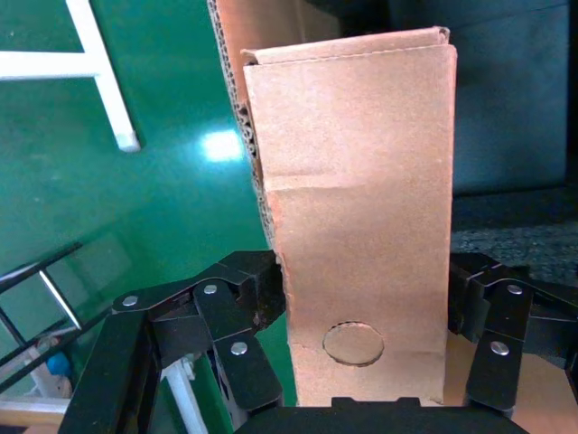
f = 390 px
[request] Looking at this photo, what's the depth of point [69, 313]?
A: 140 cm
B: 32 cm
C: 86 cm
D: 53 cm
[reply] A: 140 cm
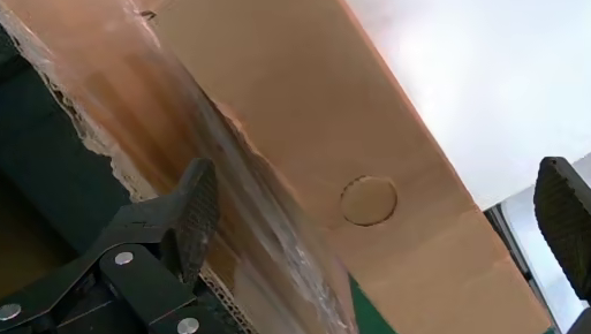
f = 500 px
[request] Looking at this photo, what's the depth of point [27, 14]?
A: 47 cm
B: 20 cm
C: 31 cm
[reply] B: 20 cm
